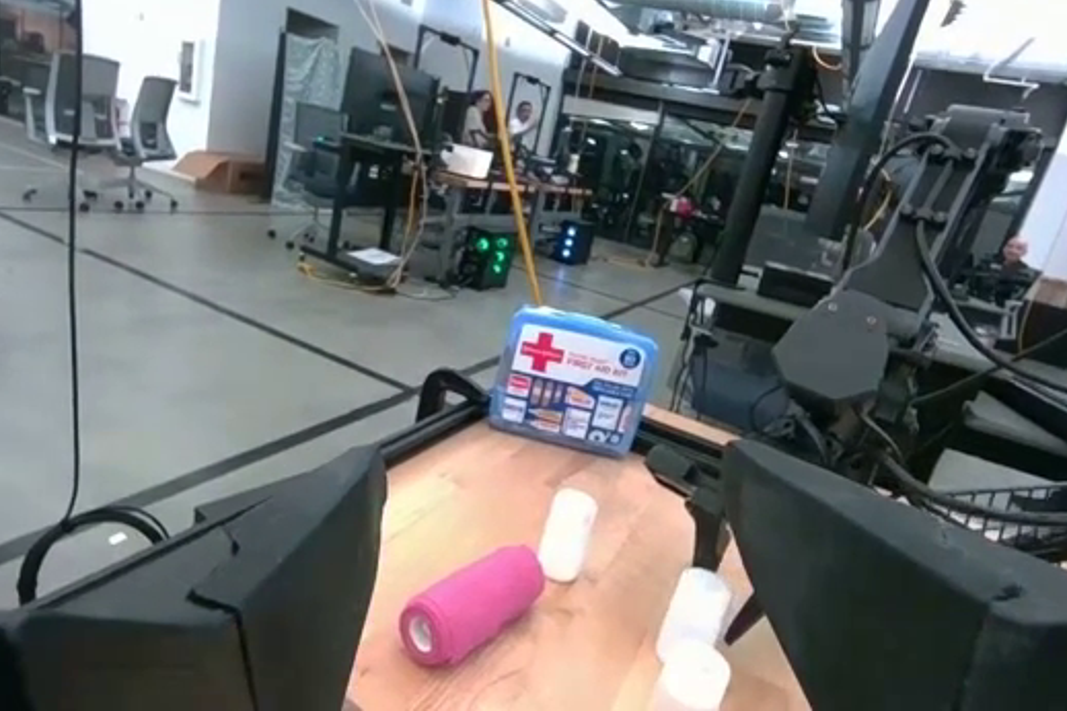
1. Estimate the pink cylinder at 463,609's real width, not how big it looks in the image.
A. 2.1 cm
B. 4.6 cm
B
2. Can you estimate how far the pink cylinder at 463,609 is from the small white vial at 564,543?
A. 20.7 cm
B. 11.5 cm
B
3. The pink cylinder at 463,609 or the small white vial at 564,543, which one's closer?
A. the pink cylinder
B. the small white vial
A
